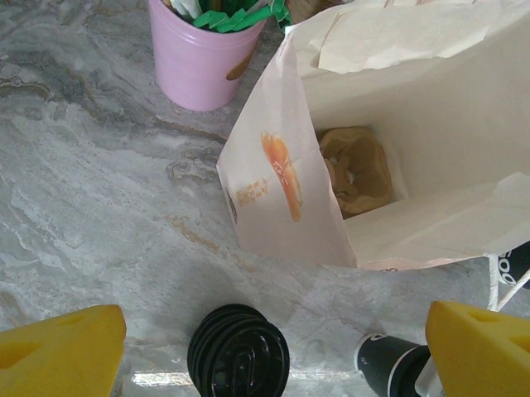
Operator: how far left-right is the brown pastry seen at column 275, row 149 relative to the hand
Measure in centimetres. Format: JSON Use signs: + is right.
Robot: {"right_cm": 0.1}
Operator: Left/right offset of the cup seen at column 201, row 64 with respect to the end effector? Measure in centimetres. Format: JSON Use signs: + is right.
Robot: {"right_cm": -6.7}
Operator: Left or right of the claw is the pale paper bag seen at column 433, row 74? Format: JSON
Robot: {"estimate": "right"}
